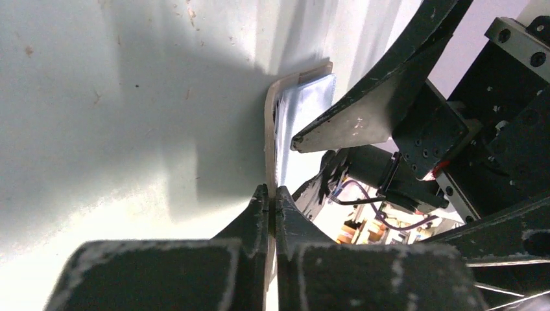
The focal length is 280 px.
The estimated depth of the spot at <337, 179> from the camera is 41.7 cm.
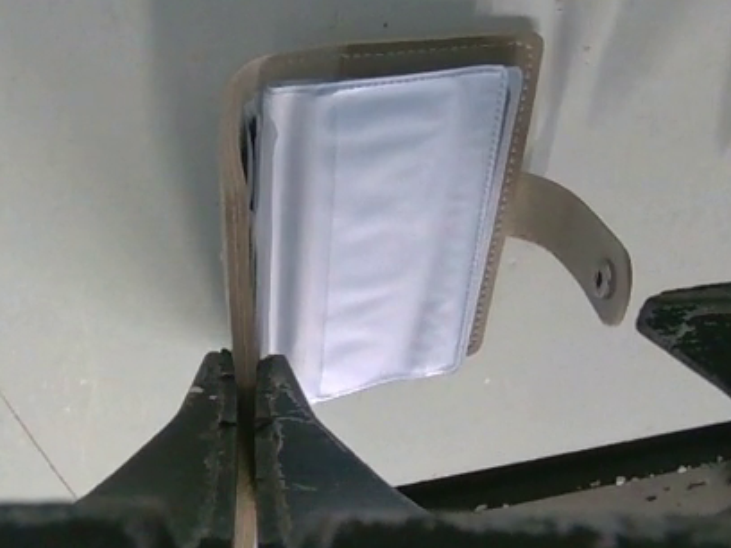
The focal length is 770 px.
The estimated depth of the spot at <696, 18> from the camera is 22.8 cm.
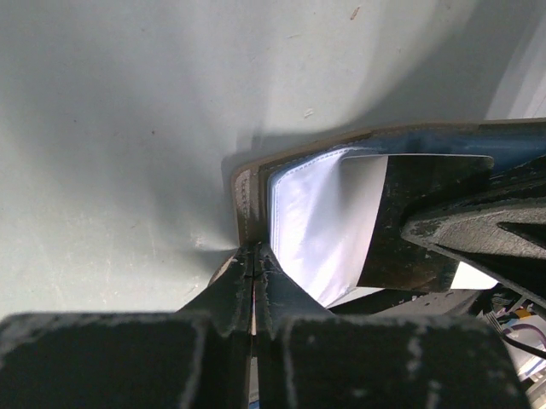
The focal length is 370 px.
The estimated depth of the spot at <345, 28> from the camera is 11.5 cm.
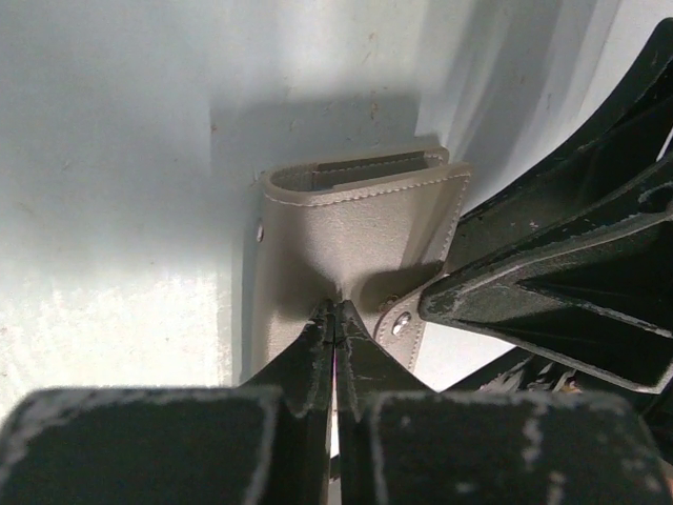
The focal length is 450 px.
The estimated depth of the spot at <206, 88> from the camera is 10.5 cm.
